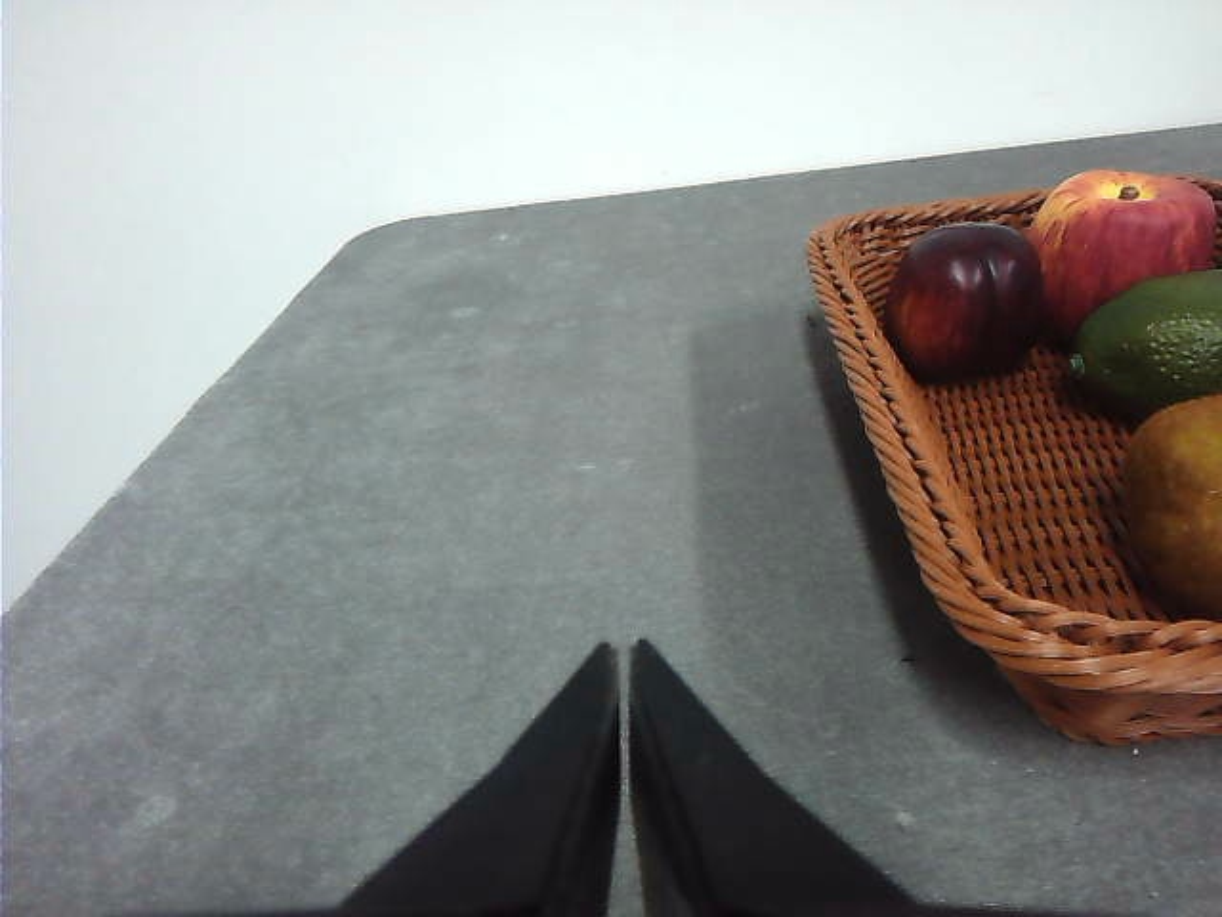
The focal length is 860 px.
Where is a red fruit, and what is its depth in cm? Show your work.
Location: (961, 316)
Edge pixels: (958, 224), (965, 374)
Size in pixels = √((965 − 958)² + (374 − 224)²) = 150 px
Physical size ≈ 6.1 cm
Distance = focal length × physical size / size in pixels = 860 × 6.1 / 150 = 35.0 cm
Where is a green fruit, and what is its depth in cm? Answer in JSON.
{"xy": [1148, 348], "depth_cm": 30.7}
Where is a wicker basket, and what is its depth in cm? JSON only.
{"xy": [999, 467], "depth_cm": 32.1}
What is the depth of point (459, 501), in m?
0.367
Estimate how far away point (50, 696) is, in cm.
30.1
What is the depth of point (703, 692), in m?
0.265
